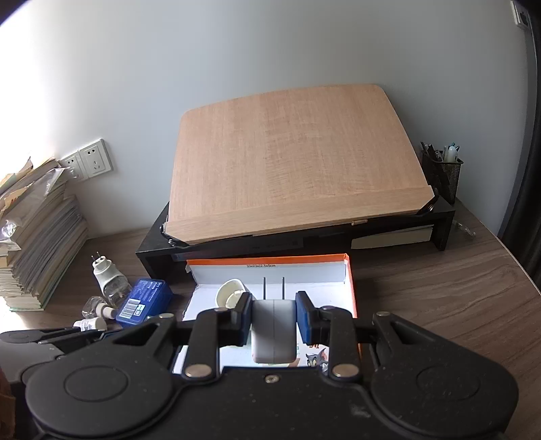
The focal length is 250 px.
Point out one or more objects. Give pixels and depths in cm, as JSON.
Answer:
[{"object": "white power adapter", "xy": [273, 333], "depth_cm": 12.8}]

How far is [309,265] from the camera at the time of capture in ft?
1.083

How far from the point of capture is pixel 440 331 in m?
0.242

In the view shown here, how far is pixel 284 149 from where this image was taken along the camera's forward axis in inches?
14.52

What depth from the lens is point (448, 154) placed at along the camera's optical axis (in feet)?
1.266

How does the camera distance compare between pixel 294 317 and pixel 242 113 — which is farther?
pixel 242 113

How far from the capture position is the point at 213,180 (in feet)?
1.213

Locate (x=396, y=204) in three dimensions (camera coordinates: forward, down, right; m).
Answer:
(0.301, -0.043, 0.164)

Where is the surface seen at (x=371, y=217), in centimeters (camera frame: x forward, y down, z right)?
(30.3, -2.5, 12.8)

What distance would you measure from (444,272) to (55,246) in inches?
31.72

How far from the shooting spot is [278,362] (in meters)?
0.125

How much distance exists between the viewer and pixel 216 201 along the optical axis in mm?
357

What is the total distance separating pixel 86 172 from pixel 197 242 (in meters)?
0.443

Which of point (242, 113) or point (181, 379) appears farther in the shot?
point (242, 113)

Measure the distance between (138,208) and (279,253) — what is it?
1.281 feet

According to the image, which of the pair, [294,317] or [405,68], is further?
[405,68]

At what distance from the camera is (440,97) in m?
0.391

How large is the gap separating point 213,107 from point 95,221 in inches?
18.36
